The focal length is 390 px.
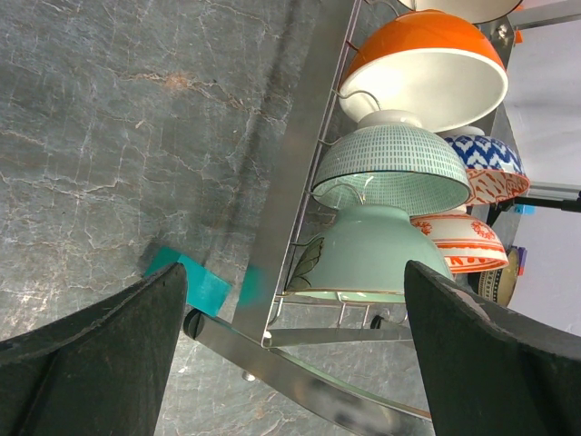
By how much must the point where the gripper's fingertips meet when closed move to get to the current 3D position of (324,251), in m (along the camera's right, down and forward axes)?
(0.020, 0.002, 0.097)

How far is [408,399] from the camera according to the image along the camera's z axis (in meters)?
0.589

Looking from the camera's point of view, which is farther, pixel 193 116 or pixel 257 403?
pixel 257 403

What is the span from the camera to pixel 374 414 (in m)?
0.183

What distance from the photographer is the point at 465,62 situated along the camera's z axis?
0.272 meters

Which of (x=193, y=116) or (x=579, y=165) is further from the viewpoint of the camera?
(x=579, y=165)

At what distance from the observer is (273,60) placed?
0.301 m

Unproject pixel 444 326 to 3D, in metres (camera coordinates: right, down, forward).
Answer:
(0.042, 0.029, 0.105)

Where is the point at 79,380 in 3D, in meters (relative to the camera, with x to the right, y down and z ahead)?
(-0.041, 0.031, 0.076)

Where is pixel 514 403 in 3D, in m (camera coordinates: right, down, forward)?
(0.042, 0.034, 0.071)

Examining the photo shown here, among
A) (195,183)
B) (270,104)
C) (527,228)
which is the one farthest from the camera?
(527,228)

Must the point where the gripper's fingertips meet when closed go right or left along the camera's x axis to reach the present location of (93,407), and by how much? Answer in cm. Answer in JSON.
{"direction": "left", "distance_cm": 4.2}

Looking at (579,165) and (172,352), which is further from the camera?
(579,165)

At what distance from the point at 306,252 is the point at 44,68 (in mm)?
176

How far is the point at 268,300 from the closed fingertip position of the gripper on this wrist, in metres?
0.096

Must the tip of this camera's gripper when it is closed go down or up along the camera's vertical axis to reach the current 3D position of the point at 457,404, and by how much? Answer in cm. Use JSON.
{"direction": "down", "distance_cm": 2.8}

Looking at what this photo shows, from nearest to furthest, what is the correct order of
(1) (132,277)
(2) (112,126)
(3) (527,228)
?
1. (2) (112,126)
2. (1) (132,277)
3. (3) (527,228)

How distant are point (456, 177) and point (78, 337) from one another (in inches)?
8.57

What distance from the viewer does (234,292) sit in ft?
1.019

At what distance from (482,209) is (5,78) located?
68.2 cm

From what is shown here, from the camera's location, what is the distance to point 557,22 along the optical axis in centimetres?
53.8

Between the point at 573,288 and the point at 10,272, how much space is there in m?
0.959

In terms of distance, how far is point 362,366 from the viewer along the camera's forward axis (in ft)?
1.549

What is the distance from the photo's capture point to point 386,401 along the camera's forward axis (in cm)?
18.8

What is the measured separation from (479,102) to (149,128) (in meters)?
0.244

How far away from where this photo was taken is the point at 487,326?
0.083 m

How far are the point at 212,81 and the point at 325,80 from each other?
0.076m
